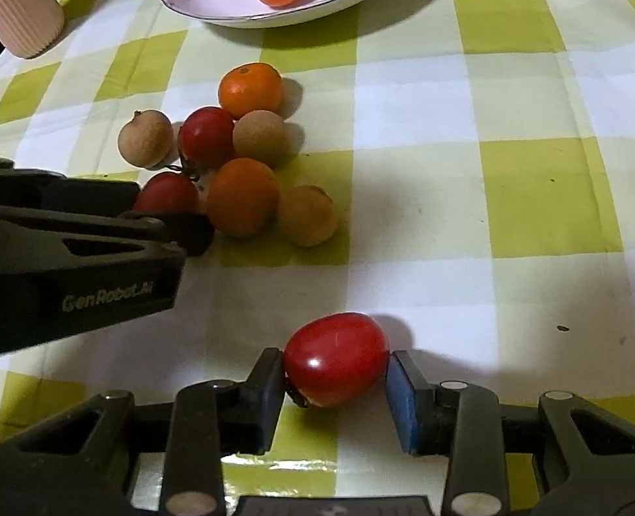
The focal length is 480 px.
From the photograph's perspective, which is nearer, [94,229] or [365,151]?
[94,229]

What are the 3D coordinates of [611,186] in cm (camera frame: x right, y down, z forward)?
(12.7, -3.1, 18.1)

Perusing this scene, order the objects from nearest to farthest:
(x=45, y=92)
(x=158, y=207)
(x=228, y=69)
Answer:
1. (x=158, y=207)
2. (x=228, y=69)
3. (x=45, y=92)

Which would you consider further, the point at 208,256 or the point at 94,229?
the point at 208,256

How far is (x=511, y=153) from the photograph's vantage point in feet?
0.656

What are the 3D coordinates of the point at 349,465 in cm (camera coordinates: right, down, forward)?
(1.1, 7.4, 16.2)

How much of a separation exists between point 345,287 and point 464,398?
0.340 feet

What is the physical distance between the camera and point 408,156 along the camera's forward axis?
0.212m

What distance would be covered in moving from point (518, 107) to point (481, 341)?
4.54 inches

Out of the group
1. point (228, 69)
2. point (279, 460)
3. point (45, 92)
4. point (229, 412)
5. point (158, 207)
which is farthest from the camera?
point (45, 92)

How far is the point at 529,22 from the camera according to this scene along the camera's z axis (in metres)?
0.230

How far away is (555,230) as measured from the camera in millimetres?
180

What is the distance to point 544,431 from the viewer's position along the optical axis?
0.265ft

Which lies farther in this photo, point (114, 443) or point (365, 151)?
point (365, 151)

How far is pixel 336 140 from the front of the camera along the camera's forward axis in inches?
8.86

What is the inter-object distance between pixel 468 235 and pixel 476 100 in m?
0.073

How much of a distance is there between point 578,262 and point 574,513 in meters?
0.143

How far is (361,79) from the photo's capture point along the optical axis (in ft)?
0.784

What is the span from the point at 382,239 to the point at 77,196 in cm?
13.1

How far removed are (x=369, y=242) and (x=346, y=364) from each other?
0.237 ft

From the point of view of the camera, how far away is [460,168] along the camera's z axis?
0.666ft

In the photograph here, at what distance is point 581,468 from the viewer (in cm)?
6.0

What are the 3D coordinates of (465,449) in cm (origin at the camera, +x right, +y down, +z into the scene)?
(2.4, 3.1, 7.2)
